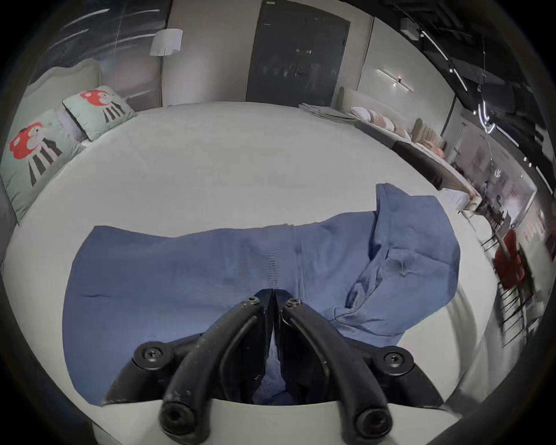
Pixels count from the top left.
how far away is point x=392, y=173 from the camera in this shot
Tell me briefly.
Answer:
The depth at point x=392, y=173 is 0.40 m.
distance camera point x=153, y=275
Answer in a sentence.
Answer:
The estimated depth of point x=153, y=275 from the camera is 0.12 m.
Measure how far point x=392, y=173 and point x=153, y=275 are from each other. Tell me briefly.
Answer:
Straight-line distance, point x=392, y=173 to point x=153, y=275: 0.57 m.
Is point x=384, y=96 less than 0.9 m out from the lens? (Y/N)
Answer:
N
